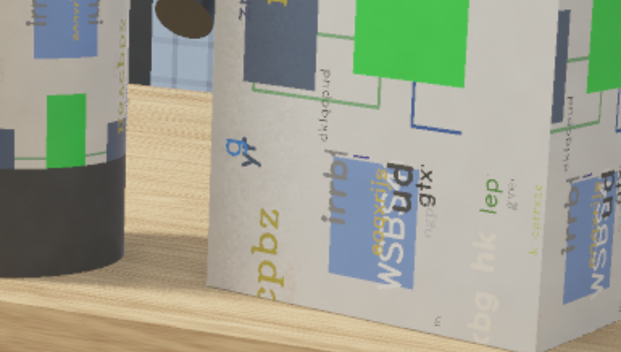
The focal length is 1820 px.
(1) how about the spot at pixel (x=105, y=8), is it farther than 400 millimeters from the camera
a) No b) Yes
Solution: b
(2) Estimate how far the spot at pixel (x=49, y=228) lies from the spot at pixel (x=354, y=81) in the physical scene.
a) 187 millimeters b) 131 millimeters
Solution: b
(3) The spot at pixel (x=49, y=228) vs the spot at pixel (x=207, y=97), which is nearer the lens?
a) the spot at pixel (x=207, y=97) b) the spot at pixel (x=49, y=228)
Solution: b
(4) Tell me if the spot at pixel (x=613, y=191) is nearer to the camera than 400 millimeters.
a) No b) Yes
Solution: a
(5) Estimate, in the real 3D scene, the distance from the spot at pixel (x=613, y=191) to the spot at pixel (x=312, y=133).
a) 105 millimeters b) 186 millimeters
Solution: a
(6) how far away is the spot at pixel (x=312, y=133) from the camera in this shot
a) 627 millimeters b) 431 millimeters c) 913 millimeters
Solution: a
